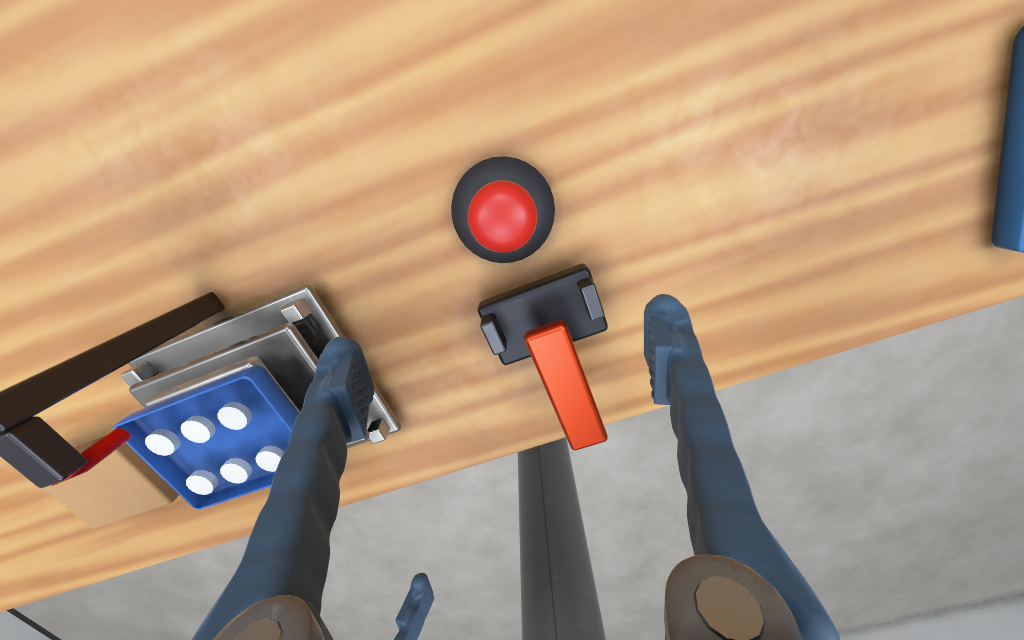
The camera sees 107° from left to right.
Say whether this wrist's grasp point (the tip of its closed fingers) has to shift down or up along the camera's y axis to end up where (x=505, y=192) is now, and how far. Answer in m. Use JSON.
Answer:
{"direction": "up", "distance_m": 0.129}

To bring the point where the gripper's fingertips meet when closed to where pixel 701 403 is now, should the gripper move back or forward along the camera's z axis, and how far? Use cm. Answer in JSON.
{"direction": "back", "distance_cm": 7.0}

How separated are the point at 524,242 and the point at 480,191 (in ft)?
0.21

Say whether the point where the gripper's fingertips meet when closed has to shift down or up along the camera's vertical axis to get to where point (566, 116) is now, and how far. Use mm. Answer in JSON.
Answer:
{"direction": "up", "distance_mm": 212}

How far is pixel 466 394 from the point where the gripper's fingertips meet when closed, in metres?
0.35

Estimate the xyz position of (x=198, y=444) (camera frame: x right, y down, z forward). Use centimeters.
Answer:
(-34.8, 13.8, 42.6)

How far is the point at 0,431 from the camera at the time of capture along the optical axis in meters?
0.26

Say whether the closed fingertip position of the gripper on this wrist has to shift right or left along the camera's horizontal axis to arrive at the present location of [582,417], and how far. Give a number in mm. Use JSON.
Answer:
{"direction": "right", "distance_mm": 81}

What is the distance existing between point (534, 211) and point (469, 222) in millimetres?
63

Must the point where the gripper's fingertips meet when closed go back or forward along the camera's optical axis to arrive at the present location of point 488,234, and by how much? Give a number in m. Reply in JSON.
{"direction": "forward", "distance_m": 0.189}

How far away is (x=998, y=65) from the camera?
0.36 metres

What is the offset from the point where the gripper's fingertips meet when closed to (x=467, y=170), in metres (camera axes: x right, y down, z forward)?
(-0.042, -0.166, 0.220)

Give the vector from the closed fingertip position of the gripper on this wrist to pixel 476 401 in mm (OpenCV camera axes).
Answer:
(-44, 97, 337)

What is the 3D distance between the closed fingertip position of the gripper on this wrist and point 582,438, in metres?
0.29

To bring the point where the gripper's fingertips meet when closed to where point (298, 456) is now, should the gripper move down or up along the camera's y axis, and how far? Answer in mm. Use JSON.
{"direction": "down", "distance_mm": 27}

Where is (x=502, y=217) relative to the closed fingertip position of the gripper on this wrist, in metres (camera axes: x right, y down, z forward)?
(-0.005, -0.108, 0.183)

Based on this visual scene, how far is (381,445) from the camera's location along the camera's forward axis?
21.41 inches

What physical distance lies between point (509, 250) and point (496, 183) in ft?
0.21

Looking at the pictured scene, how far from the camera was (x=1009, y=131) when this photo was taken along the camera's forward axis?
37.5cm

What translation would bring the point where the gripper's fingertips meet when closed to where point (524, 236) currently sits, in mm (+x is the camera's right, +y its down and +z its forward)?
(16, -93, 194)
